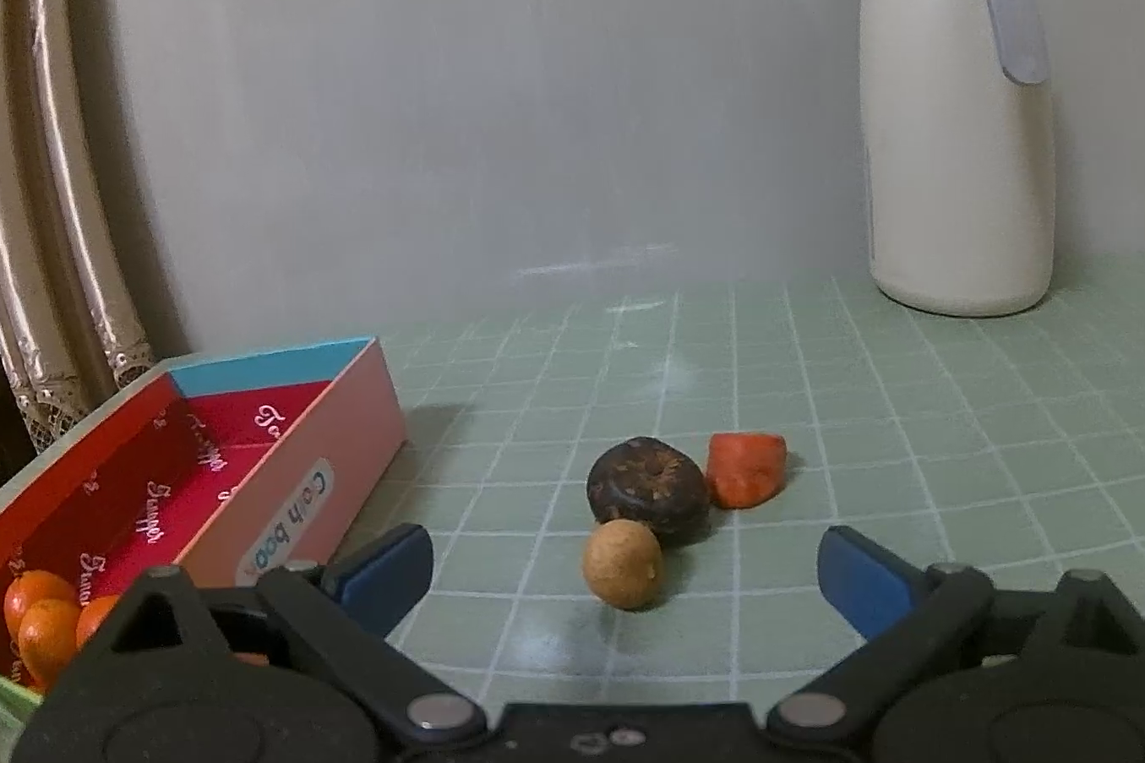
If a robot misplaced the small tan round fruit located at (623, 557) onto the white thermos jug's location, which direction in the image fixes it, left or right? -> left
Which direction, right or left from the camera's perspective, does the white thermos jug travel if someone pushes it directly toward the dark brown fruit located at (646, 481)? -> left
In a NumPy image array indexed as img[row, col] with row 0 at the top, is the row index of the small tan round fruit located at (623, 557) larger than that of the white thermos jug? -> yes
